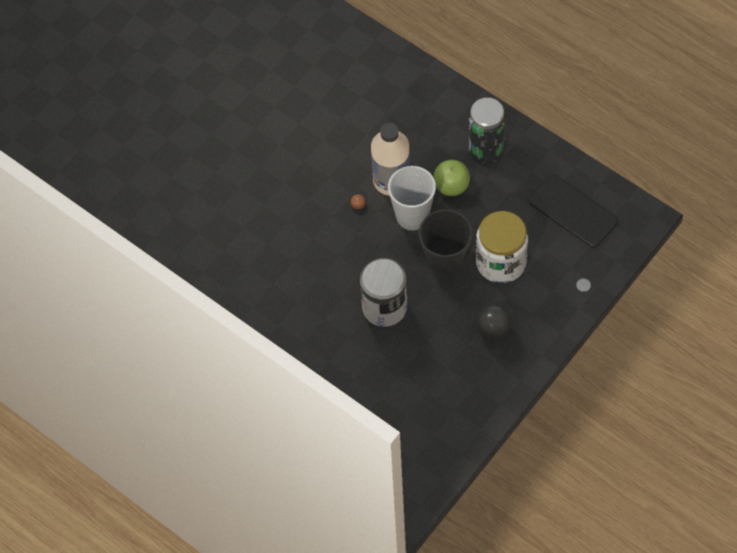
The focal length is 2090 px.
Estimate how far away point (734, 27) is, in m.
4.578
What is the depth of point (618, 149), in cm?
444.6
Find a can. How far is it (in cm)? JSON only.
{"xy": [383, 292], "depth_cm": 335.5}
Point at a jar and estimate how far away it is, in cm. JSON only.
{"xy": [486, 130], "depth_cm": 348.6}
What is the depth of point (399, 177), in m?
3.481
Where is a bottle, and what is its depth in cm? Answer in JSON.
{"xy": [388, 155], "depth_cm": 345.6}
